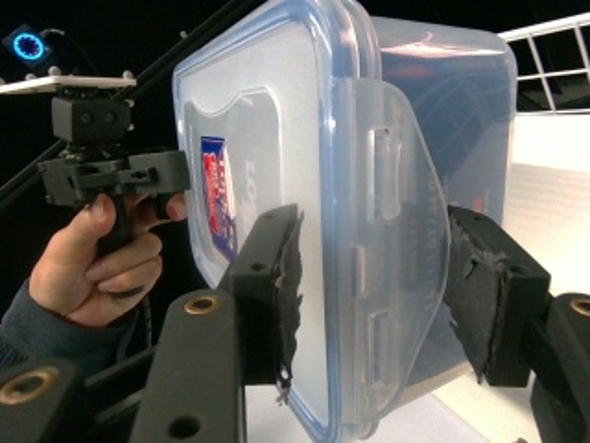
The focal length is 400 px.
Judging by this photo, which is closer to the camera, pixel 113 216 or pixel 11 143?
pixel 113 216

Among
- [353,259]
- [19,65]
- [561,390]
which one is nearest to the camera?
[561,390]

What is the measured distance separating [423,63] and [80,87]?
301mm

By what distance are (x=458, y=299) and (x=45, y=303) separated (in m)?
0.351

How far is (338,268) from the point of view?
0.087 meters

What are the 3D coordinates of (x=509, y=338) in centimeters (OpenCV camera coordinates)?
(3.9, 2.2, 7.0)

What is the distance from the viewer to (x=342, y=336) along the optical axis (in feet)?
0.300

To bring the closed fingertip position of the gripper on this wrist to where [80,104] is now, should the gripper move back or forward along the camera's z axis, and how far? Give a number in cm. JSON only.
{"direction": "forward", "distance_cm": 19.8}

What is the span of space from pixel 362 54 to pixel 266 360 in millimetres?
63

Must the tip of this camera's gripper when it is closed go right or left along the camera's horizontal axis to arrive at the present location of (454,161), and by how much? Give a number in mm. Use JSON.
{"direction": "right", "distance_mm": 26}

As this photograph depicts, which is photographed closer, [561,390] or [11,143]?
[561,390]

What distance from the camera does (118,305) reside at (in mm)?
353

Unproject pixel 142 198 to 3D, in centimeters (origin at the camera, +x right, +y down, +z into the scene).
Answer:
(-11.6, -1.8, 32.0)

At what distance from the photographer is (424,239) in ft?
0.304

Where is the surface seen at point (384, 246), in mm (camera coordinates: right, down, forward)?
(20, 6, 88)

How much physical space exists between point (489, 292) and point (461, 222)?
0.071ft

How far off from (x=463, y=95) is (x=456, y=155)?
0.017 meters

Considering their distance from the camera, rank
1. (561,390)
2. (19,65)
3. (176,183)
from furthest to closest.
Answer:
(19,65) → (176,183) → (561,390)

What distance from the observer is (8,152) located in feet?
3.515

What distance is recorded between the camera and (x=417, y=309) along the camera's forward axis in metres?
0.096

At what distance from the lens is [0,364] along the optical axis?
0.354 metres

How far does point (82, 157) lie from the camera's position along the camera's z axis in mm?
294

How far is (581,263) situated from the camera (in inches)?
12.31

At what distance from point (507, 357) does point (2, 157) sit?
1.274 meters

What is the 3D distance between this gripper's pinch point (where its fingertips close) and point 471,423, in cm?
27.7

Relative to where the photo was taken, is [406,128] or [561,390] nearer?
[561,390]

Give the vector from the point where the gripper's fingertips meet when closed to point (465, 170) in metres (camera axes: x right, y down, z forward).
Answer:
(0.032, -0.022, 0.004)
